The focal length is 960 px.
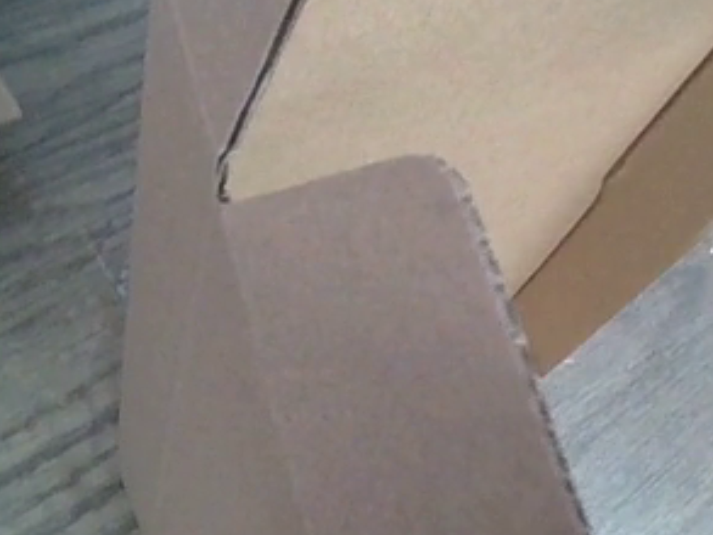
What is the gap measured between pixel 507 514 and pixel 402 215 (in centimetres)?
3.2

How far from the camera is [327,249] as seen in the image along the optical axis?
0.101 meters

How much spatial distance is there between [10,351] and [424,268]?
21.1cm

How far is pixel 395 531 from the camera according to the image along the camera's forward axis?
0.087m

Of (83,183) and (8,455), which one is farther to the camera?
(83,183)

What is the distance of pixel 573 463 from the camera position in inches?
12.61

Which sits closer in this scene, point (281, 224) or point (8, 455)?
point (281, 224)

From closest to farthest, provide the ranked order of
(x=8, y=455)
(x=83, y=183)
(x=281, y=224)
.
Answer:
1. (x=281, y=224)
2. (x=8, y=455)
3. (x=83, y=183)

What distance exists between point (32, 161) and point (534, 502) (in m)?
0.244

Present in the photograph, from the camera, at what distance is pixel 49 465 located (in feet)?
0.903

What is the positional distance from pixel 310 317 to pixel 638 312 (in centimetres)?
27.0

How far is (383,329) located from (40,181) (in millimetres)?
222

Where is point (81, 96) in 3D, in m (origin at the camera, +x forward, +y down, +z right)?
(0.306, -0.051, -0.081)

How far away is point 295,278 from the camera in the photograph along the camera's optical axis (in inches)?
3.98

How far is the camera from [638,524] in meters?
0.322

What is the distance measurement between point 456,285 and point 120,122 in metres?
0.231

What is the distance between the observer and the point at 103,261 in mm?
295

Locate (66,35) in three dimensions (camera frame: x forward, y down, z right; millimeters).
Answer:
(310, -70, -86)

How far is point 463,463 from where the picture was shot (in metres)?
0.088

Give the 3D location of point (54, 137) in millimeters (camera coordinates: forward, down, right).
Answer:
(300, -38, -87)

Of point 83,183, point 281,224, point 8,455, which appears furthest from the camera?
point 83,183

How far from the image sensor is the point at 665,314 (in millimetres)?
348
